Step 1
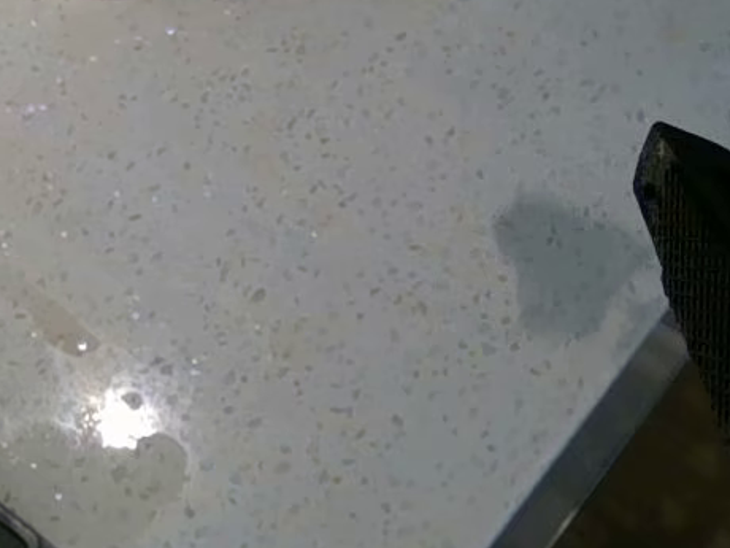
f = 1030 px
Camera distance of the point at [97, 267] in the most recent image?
~35.8 cm
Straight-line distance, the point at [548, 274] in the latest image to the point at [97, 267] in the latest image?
~15.3 cm
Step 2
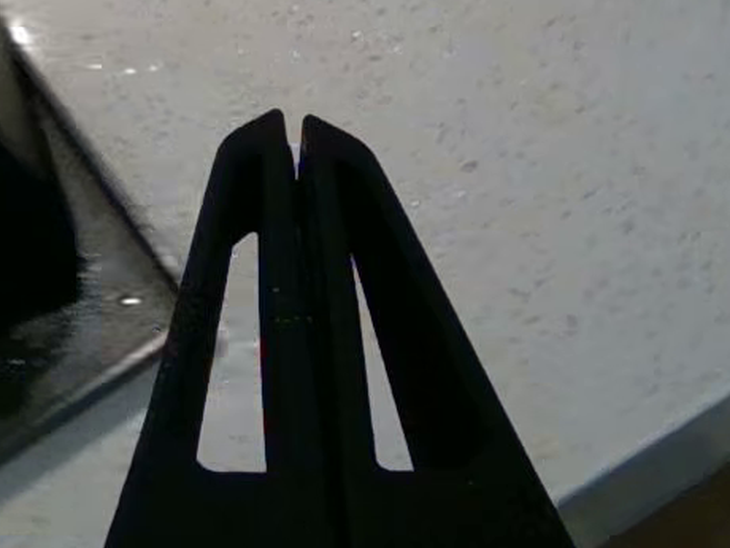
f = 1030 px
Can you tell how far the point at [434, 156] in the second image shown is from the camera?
~36.6 cm
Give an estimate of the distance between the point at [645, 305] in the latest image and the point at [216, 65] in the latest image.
~17.0 cm
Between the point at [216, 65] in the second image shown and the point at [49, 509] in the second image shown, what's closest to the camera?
the point at [49, 509] in the second image shown
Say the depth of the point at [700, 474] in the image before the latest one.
~114.6 cm
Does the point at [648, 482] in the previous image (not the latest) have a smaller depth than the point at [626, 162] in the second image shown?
no
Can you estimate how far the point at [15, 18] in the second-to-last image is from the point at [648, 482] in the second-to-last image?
~91.5 cm
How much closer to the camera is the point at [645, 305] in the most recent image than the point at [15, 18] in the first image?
5.3 cm
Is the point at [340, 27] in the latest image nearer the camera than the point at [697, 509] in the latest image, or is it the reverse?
the point at [340, 27] in the latest image
